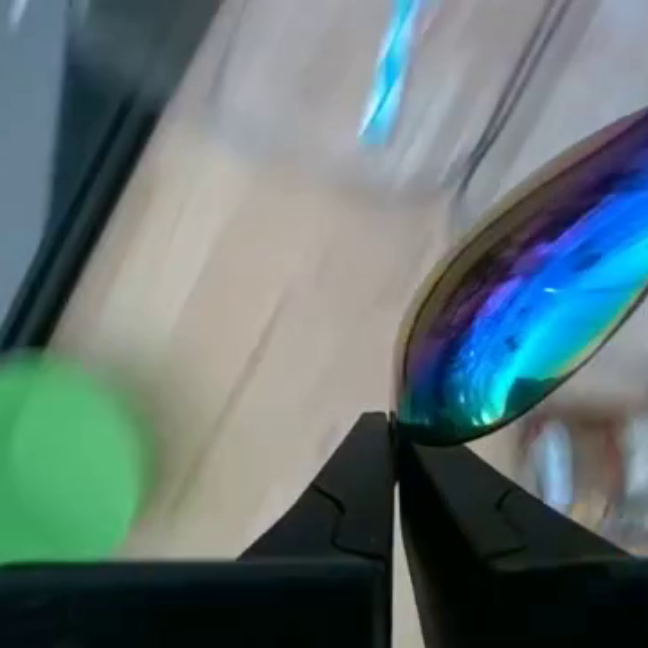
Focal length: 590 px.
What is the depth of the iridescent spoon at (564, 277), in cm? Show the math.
Physical size ≈ 2.3 cm
Edges: (493, 208), (614, 326)
Size in the image = √((614 − 493)² + (326 − 208)²) = 169 px
Depth = focal length × physical size / size in the image = 590 × 2.3 / 169 = 8.0 cm
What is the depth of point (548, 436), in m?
0.265
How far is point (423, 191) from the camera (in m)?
0.297
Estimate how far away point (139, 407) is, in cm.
32.9
